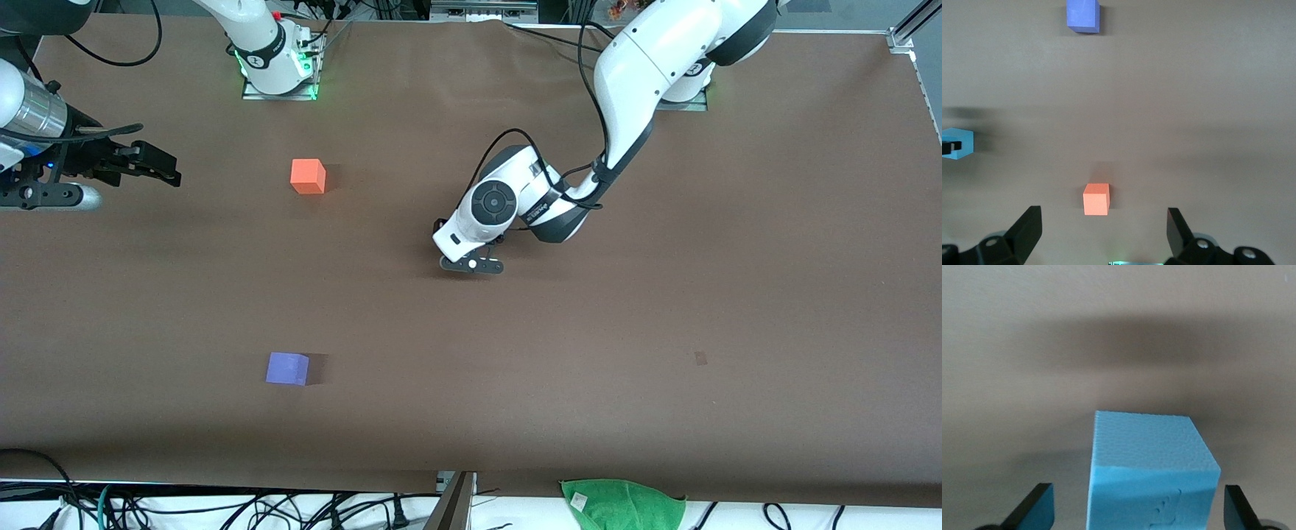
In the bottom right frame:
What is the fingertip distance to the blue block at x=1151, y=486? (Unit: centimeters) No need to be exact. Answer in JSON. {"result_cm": 4}
